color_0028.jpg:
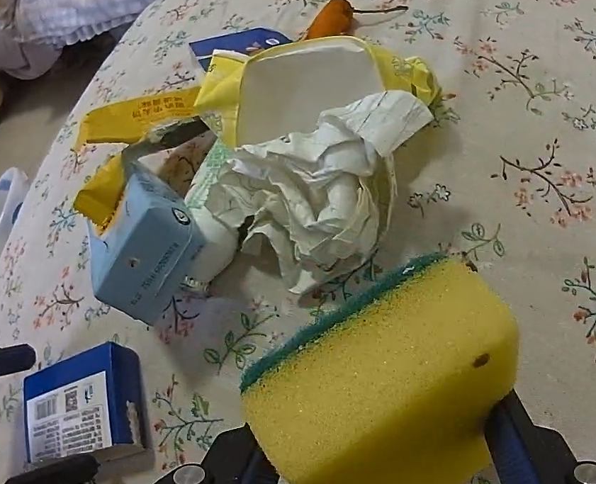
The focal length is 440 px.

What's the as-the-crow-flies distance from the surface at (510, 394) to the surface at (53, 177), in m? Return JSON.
{"result_m": 0.426}

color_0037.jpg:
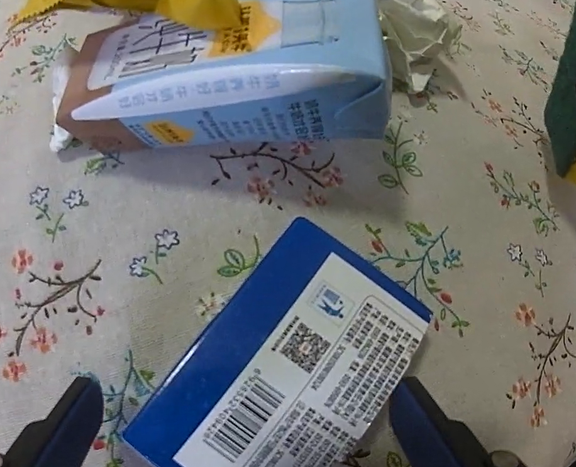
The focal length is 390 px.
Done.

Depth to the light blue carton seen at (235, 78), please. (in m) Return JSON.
{"result_m": 0.111}

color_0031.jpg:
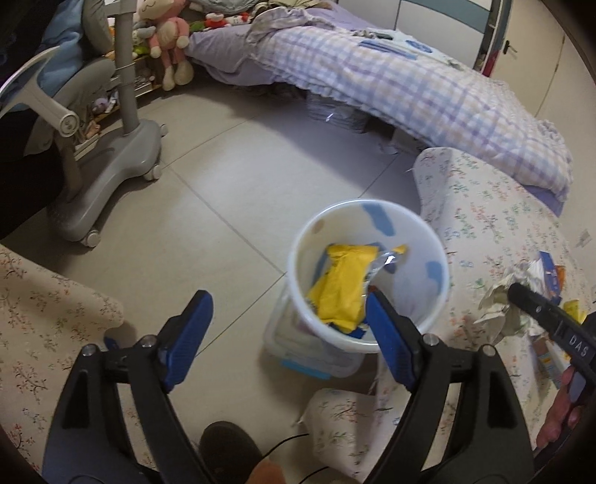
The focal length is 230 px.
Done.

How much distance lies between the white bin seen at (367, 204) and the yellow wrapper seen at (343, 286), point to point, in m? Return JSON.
{"result_m": 0.117}

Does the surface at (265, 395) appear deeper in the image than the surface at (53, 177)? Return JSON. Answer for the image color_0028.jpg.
{"result": false}

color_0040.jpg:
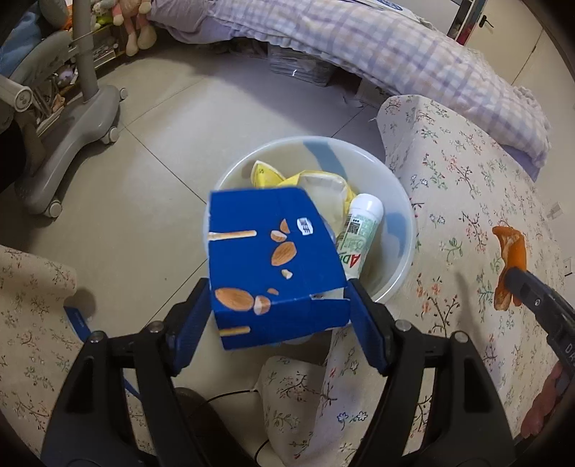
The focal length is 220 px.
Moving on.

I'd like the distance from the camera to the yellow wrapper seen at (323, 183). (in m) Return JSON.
{"result_m": 0.201}

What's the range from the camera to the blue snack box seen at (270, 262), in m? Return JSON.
{"result_m": 0.112}

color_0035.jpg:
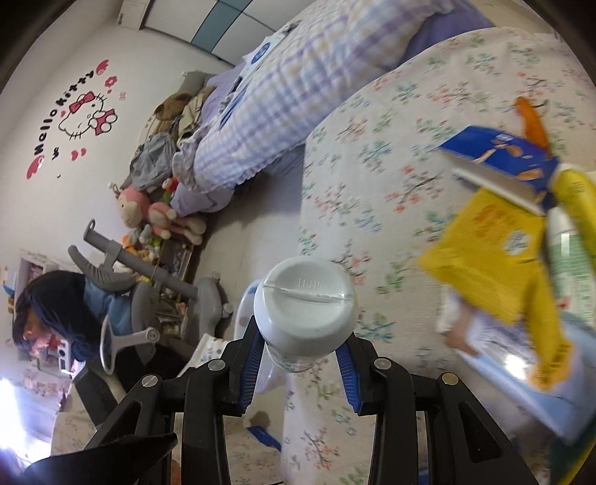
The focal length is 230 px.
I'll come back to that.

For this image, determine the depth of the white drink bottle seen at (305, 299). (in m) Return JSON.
{"result_m": 0.078}

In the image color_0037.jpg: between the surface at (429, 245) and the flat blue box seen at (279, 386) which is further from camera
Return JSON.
{"result": "surface at (429, 245)"}

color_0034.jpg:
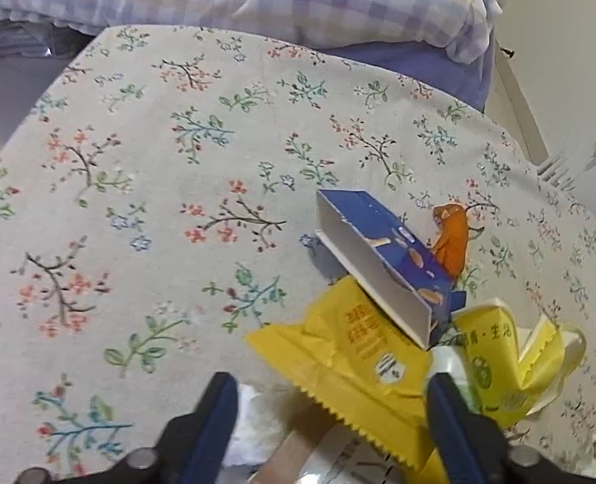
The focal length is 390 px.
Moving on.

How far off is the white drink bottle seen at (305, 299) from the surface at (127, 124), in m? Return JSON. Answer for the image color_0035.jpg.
{"result_m": 2.283}

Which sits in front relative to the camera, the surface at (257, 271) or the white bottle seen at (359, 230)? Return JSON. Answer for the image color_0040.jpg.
{"result": "surface at (257, 271)"}

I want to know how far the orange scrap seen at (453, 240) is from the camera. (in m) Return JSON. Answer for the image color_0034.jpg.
{"result_m": 0.253}

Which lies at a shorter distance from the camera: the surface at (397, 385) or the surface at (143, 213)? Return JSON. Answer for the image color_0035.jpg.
{"result": "surface at (397, 385)"}

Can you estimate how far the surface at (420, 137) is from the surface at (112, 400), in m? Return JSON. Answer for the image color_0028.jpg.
{"result_m": 0.214}

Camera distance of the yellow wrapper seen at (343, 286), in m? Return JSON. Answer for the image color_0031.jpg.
{"result_m": 0.305}

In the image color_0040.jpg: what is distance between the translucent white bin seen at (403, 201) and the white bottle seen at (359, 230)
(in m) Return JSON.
{"result_m": 0.049}

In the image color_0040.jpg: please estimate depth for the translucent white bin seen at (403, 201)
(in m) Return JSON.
{"result_m": 0.178}

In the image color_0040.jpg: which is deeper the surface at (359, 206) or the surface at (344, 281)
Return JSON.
{"result": "surface at (359, 206)"}

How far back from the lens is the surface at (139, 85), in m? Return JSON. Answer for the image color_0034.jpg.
{"result_m": 0.270}

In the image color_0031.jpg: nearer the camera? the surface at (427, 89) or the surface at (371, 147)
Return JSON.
{"result": "surface at (427, 89)"}

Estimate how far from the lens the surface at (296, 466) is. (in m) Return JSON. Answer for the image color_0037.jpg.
{"result_m": 0.094}

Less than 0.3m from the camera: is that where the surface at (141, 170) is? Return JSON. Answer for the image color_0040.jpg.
{"result": false}

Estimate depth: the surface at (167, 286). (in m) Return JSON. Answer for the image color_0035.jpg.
{"result_m": 1.035}

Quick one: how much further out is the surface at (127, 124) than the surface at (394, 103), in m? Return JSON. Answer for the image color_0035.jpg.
{"result_m": 1.174}

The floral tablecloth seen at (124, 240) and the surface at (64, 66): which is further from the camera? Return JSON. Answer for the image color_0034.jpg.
{"result": "surface at (64, 66)"}

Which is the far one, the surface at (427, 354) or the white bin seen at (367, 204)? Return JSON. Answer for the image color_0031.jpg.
{"result": "white bin seen at (367, 204)"}

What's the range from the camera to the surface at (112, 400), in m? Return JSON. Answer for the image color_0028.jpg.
{"result_m": 0.198}

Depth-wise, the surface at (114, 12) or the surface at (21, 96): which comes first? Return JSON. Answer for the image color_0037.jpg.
{"result": "surface at (21, 96)"}

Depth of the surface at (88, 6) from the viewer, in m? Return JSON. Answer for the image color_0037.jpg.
{"result_m": 0.120}

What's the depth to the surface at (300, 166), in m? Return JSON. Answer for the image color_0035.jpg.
{"result_m": 1.000}

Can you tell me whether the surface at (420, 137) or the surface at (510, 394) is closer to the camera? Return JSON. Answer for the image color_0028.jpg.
{"result": "surface at (510, 394)"}

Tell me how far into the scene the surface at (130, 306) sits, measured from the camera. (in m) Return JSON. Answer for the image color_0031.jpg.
{"result_m": 0.466}

